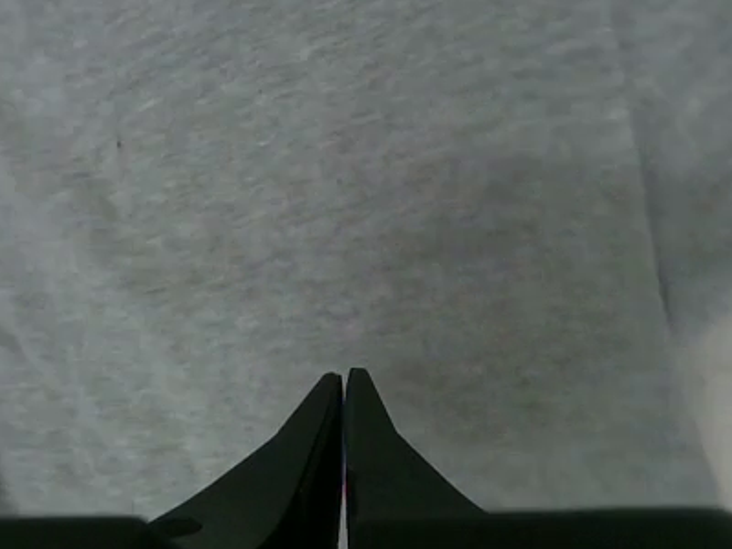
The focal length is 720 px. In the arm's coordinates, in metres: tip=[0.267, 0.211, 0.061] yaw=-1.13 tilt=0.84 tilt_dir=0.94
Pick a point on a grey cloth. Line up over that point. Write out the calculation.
Grey cloth: at (233, 123)
Where the gripper would land: (429, 344)
Gap right in the picture ~ -0.056 m
Gap up in the picture ~ 0.059 m
Picture right, in the arm's axes = (cos(yaw), sin(yaw)) = (cos(-1.13), sin(-1.13)) = (0.427, -0.904)
Picture up, in the arm's axes = (-sin(yaw), cos(yaw)) = (0.904, 0.427)
Move = gap right * picture right + gap up * picture up = -0.056 * (0.427, -0.904) + 0.059 * (0.904, 0.427) = (0.029, 0.076) m
Target = tip + move = (0.267, 0.211) + (0.029, 0.076) = (0.296, 0.287) m
Distance to move = sqrt(0.029**2 + 0.076**2) = 0.081 m
Lined up before moving (within 0.02 m)? 0.081 >= 0.02, so no
